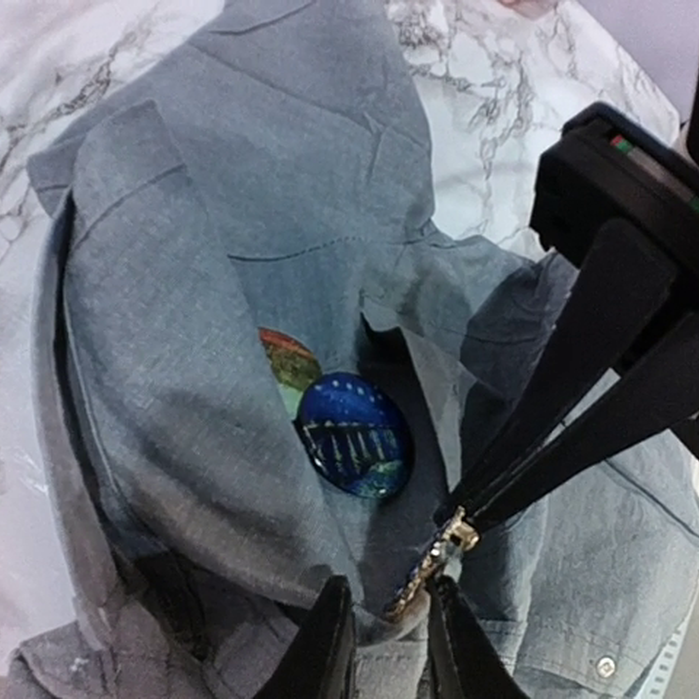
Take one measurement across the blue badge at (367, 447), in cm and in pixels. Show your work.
Real size ≈ 4.2 cm
Edge pixels: (308, 389), (404, 484)
Size in pixels = √((404 − 308)² + (484 − 389)²) = 135 px
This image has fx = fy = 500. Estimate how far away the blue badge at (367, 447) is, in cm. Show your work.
Depth = focal length × real size / size in pixels = 500 × 4.2 / 135 = 15.6 cm
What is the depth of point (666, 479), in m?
0.300
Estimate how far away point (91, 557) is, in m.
0.133
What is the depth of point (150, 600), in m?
0.146
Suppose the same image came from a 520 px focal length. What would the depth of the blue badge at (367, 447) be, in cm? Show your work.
Depth = focal length × real size / size in pixels = 520 × 4.2 / 135 = 16.2 cm
